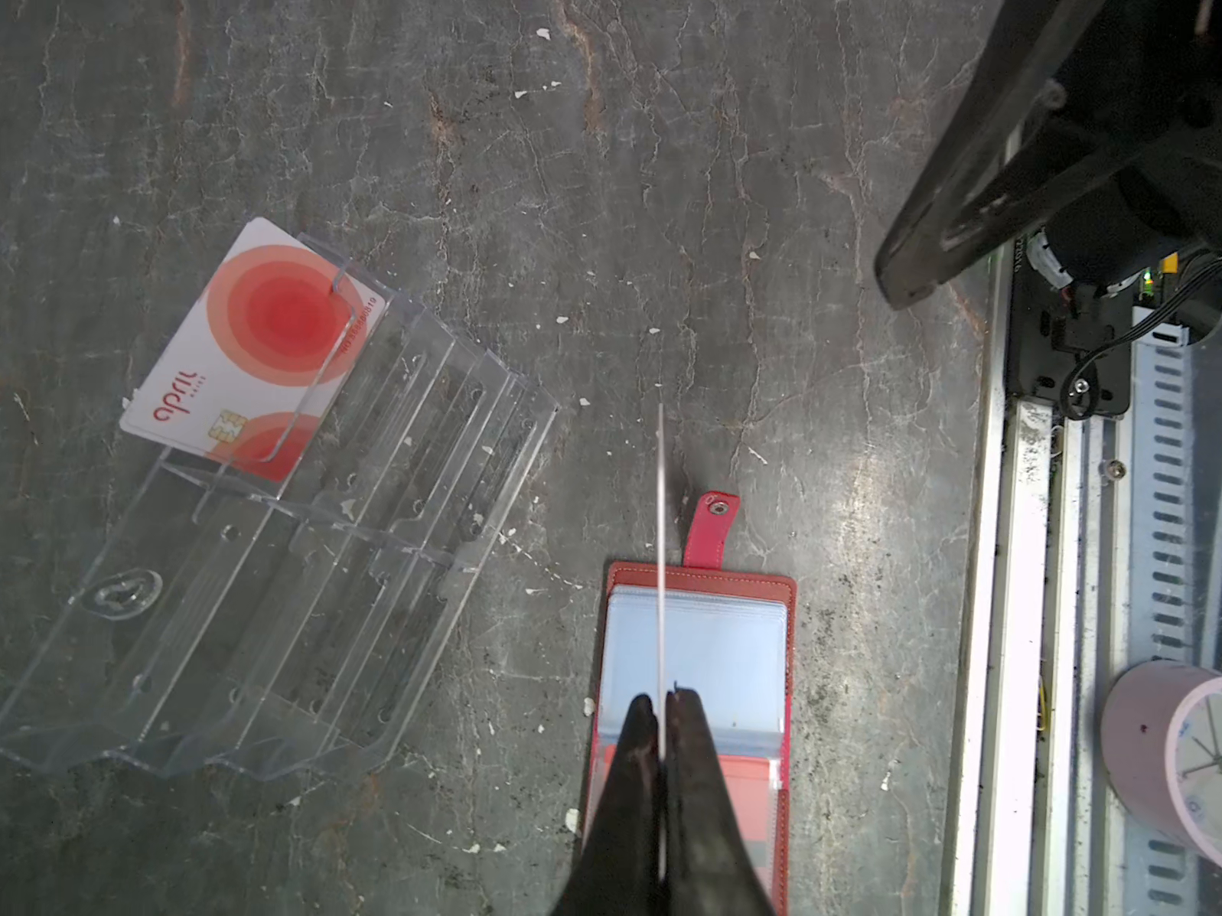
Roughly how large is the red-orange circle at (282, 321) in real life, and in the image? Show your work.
True size ≈ 5.4 cm
Edges: (269, 382), (299, 248)
Apparent size = √((299 − 269)² + (382 − 248)²) = 137 px
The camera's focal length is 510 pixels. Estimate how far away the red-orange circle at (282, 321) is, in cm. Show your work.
Depth = focal length × true size / apparent size = 510 × 5.4 / 137 = 20.1 cm
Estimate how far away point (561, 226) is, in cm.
32.5
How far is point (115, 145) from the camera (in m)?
0.32
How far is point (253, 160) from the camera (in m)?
0.33
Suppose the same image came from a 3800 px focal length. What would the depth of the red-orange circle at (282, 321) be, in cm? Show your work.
Depth = focal length × true size / apparent size = 3800 × 5.4 / 137 = 149.8 cm
